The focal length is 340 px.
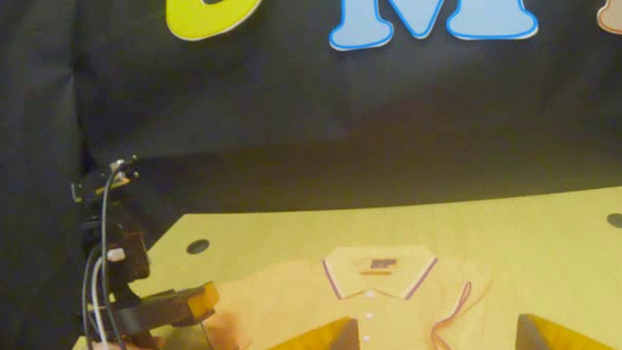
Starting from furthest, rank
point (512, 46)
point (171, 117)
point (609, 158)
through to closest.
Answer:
point (171, 117), point (609, 158), point (512, 46)

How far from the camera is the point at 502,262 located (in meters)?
0.417

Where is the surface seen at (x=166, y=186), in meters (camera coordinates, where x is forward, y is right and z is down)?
(0.783, -0.380, 0.028)

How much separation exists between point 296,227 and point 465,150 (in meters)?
0.376

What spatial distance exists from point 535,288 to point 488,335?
0.373ft

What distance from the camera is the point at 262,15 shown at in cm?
54.1

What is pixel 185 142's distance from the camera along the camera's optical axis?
712 mm

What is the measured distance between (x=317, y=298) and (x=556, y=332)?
1.269 ft

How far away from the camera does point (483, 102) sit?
49.6 centimetres

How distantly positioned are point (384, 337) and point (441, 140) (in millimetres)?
396

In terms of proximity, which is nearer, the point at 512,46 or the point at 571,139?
the point at 512,46

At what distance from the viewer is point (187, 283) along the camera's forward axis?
1.783 feet

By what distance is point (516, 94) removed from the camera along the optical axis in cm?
46.9

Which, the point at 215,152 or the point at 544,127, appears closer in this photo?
the point at 544,127

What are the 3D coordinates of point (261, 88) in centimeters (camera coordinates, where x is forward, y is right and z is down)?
(60.5, -10.5, -18.0)

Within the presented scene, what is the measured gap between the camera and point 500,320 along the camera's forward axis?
0.318m

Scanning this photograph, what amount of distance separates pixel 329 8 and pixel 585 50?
18.11 inches

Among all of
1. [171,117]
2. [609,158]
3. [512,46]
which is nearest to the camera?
[512,46]

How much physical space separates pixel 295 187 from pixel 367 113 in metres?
0.238

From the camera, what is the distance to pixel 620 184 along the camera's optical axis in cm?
48.4

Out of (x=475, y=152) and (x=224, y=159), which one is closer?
(x=475, y=152)

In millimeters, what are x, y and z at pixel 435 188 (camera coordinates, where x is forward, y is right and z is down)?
(615, 246, 30)

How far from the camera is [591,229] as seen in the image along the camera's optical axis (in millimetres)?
407
